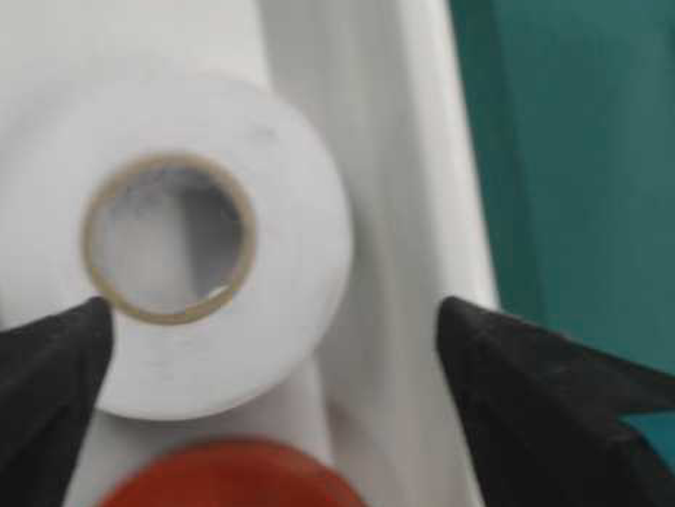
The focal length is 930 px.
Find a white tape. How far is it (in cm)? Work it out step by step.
Location: (178, 196)
Edges: (42, 129), (310, 353)
Size in pixels = sqrt((310 - 42)^2 + (353 - 129)^2) = 349 px
Physical size: about 7.7 cm
Depth = focal length * physical size / size in pixels = 930 * 7.7 / 349 = 20.5 cm
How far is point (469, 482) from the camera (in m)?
0.179
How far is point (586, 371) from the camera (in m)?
0.119
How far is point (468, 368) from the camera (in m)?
0.145
